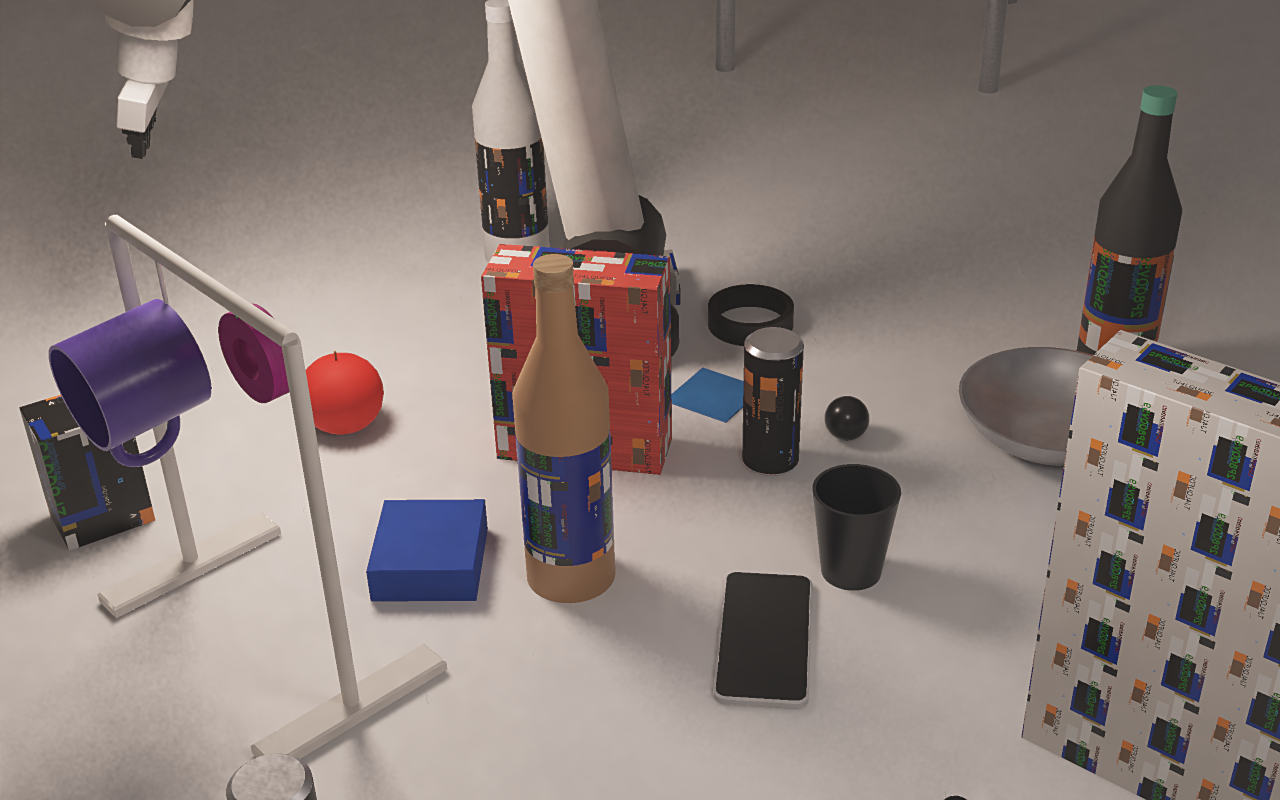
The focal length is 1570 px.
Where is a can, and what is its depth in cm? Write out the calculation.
Position in the image: (772, 400)
Edge pixels: (770, 475), (774, 327)
Apparent size = sqrt((774 - 770)**2 + (475 - 327)**2) = 148 px
True size ~ 14.0 cm
Depth = focal length * true size / apparent size = 1570 * 14.0 / 148 = 148.5 cm
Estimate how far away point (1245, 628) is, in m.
0.996
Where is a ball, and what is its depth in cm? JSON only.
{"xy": [846, 418], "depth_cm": 147.0}
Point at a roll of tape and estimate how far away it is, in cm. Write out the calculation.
Position in the image: (253, 358)
Edge pixels: (233, 314), (275, 398)
Apparent size = sqrt((275 - 233)**2 + (398 - 314)**2) = 94 px
True size ~ 6.4 cm
Depth = focal length * true size / apparent size = 1570 * 6.4 / 94 = 106.9 cm
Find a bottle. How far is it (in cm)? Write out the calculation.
Position in the image: (1135, 235)
Edge pixels: (1097, 215), (1178, 228)
Apparent size = sqrt((1178 - 1097)**2 + (228 - 215)**2) = 82 px
True size ~ 7.4 cm
Depth = focal length * true size / apparent size = 1570 * 7.4 / 82 = 141.7 cm
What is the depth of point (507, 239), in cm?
177.6
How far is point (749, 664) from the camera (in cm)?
123.0
